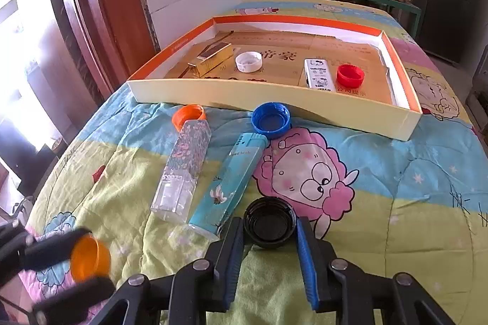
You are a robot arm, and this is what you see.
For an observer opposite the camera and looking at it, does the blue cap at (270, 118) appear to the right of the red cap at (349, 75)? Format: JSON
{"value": "yes"}
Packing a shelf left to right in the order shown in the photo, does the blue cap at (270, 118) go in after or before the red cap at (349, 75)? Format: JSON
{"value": "before"}
